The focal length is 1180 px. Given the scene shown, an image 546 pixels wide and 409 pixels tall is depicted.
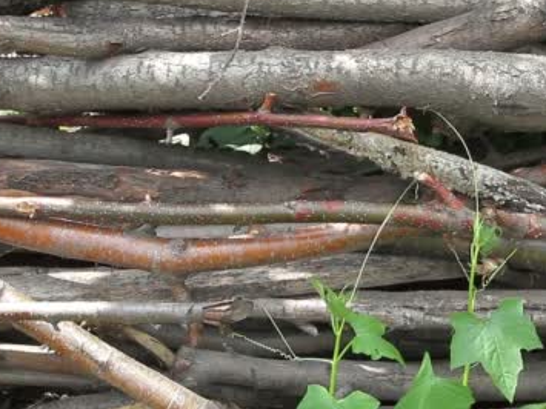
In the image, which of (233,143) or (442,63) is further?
(233,143)

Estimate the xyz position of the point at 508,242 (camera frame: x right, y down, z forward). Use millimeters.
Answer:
(439, 71, 2184)

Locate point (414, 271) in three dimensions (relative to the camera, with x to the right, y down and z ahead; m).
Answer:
(0.29, 0.14, 2.37)

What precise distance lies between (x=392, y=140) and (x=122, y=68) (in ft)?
1.83

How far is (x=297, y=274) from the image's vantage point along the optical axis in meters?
2.34

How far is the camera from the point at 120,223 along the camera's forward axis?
231 centimetres

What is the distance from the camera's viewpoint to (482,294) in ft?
7.49

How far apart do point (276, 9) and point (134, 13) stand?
1.17 feet

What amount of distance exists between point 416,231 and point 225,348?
1.54 ft

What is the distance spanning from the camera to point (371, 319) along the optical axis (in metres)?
1.96

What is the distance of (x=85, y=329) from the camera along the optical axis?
2216 mm

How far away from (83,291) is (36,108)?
0.41 metres

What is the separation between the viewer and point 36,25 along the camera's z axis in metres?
2.48

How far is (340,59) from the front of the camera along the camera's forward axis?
225 centimetres

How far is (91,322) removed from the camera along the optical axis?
209 centimetres

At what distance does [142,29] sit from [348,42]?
0.43 m

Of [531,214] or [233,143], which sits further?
[233,143]

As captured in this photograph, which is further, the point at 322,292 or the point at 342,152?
the point at 342,152

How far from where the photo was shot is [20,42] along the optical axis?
7.89 feet

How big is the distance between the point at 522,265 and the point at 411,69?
44cm

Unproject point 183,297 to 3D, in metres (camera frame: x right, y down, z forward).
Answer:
(-0.17, 0.18, 2.28)
